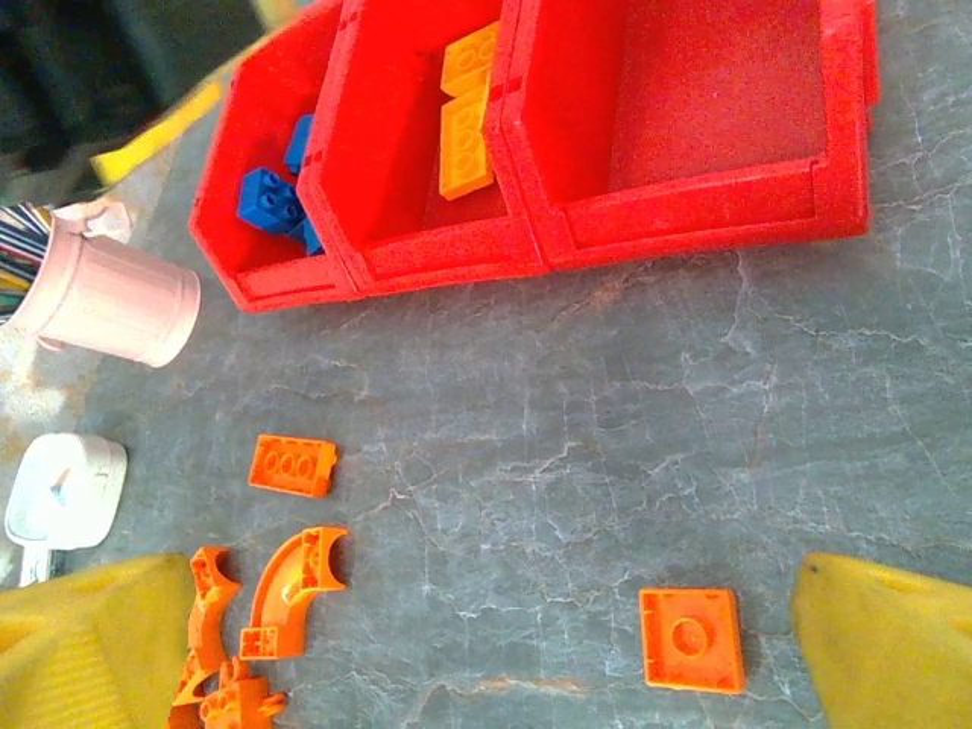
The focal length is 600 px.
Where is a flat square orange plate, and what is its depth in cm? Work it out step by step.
Location: (691, 640)
Edges: (692, 590), (692, 690)
Size in pixels = 690 - 590 = 100 px
Actual size ≈ 3.2 cm
Depth = focal length * actual size / size in pixels = 600 * 3.2 / 100 = 19.2 cm
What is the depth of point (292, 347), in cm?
40.7
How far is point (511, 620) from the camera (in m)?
0.258
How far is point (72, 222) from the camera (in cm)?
43.2
